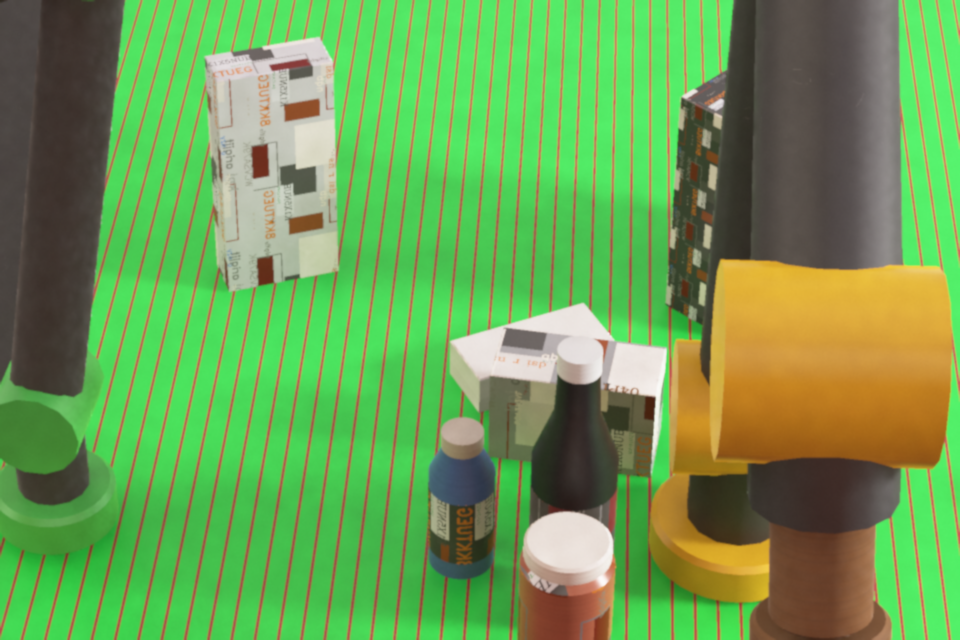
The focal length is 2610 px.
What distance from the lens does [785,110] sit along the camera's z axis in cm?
125.7

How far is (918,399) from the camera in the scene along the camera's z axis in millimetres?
1171

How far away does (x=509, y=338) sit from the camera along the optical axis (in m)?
1.97

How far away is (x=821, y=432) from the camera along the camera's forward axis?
3.874ft

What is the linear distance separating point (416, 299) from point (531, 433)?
0.22 metres

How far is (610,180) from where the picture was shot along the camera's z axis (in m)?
2.28

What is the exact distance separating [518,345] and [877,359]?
80.8 centimetres

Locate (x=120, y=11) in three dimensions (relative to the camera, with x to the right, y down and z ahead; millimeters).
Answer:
(-226, -194, 1640)

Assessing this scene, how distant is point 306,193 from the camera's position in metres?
2.11

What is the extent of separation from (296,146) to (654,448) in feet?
1.25

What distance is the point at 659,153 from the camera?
2.31 meters

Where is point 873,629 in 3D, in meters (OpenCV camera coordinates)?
(0.190, 0.149, 1.257)

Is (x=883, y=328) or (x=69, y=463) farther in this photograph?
(x=69, y=463)

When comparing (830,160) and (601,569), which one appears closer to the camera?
(830,160)

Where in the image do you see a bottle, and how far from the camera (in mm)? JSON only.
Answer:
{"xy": [461, 502], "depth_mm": 1835}

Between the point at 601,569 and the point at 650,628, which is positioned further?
the point at 650,628

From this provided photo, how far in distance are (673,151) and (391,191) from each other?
10.12 inches

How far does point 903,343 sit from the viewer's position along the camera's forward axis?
3.837 feet
